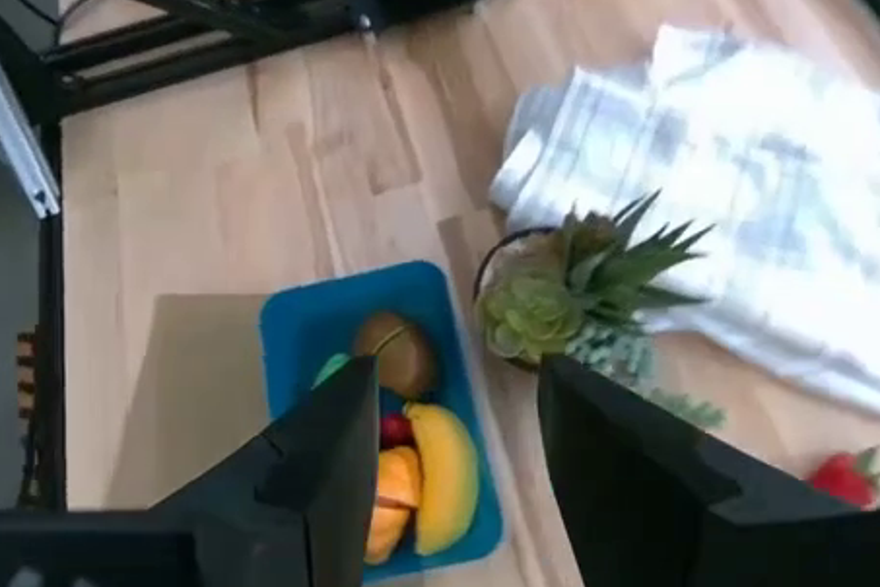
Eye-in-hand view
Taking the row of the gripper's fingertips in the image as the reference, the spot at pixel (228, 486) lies below it.
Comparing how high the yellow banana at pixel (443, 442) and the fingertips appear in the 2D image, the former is lower.
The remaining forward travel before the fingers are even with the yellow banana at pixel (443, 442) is 9.7 inches.
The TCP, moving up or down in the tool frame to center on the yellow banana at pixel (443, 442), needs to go 7.5 inches down.
